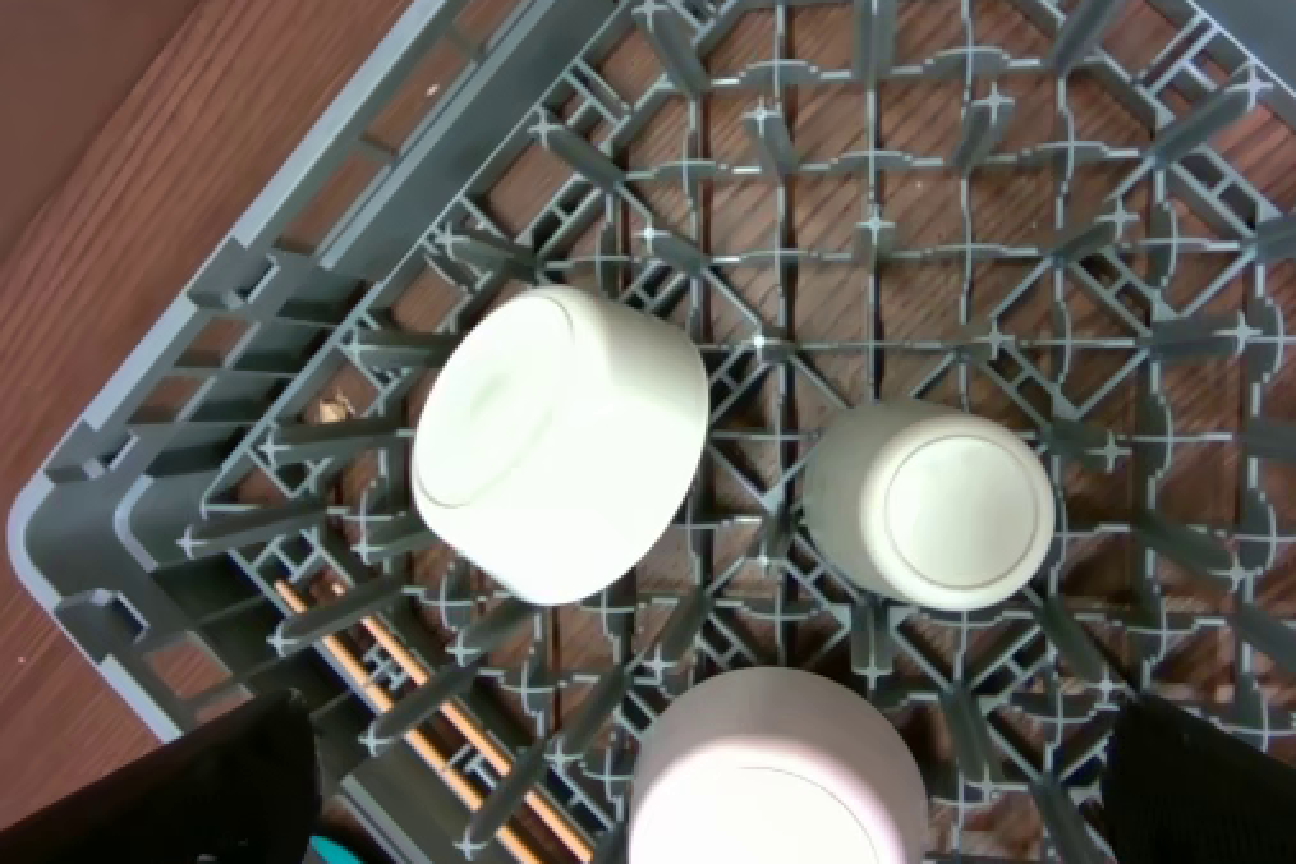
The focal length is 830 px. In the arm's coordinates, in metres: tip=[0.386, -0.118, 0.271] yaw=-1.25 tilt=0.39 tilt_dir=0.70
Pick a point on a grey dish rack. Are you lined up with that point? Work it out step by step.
Grey dish rack: pixel (223, 548)
Going straight down, the gripper lands at: (800, 482)
Gap right in the picture ≈ -0.258 m
Gap up in the picture ≈ -0.038 m
Picture right, in the arm's axes = (cos(yaw), sin(yaw)) = (cos(-1.25), sin(-1.25)) = (0.315, -0.949)
Picture up, in the arm's axes = (-sin(yaw), cos(yaw)) = (0.949, 0.315)
Move = gap right × picture right + gap up × picture up = -0.258 × (0.315, -0.949) + (-0.038) × (0.949, 0.315) = (-0.117, 0.233) m
Target = tip + move = (0.386, -0.118) + (-0.117, 0.233) = (0.269, 0.115) m
Length of the move = √((-0.117)² + 0.233²) = 0.261 m
Lined up (within 0.02 m)? 0.261 ≥ 0.02, so no
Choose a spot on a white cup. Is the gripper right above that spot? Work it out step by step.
White cup: pixel (558, 435)
Going straight down, the gripper lands at: (800, 482)
Gap right in the picture ≈ -0.073 m
Gap up in the picture ≈ 0.022 m
Picture right, in the arm's axes = (cos(yaw), sin(yaw)) = (cos(-1.25), sin(-1.25)) = (0.315, -0.949)
Picture up, in the arm's axes = (-sin(yaw), cos(yaw)) = (0.949, 0.315)
Move = gap right × picture right + gap up × picture up = -0.073 × (0.315, -0.949) + 0.022 × (0.949, 0.315) = (-0.002, 0.076) m
Target = tip + move = (0.386, -0.118) + (-0.002, 0.076) = (0.384, -0.042) m
Length of the move = √((-0.002)² + 0.076²) = 0.076 m
Lined up (within 0.02 m)? 0.076 ≥ 0.02, so no
